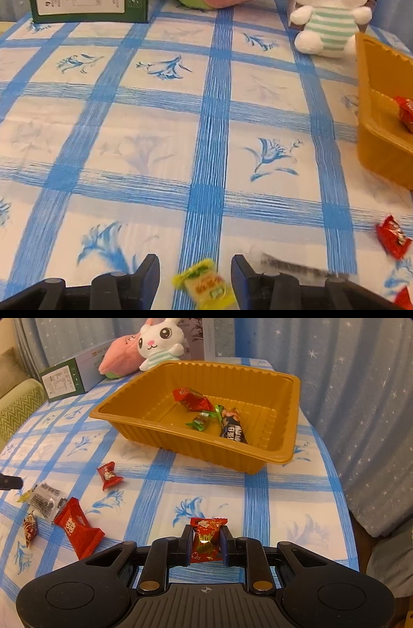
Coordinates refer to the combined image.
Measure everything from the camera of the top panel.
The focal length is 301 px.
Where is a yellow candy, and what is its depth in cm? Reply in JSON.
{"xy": [204, 288], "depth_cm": 18.1}
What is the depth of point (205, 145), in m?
0.270
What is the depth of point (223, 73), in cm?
33.5
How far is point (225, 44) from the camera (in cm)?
37.9
